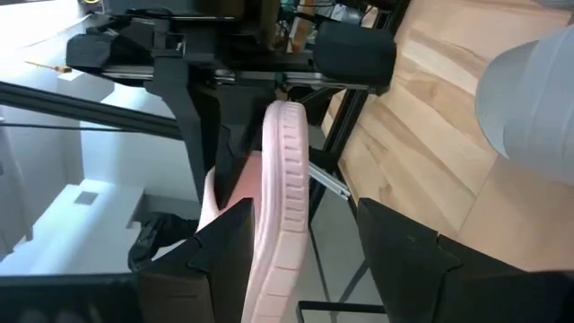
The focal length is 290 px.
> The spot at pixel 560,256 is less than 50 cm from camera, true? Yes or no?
Yes.
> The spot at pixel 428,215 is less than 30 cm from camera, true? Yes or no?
No.
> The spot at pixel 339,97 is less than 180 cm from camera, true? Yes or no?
Yes.
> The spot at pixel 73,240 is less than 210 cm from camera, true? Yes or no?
No.
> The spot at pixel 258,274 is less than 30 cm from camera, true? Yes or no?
Yes.
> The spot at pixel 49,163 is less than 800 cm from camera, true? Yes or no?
Yes.
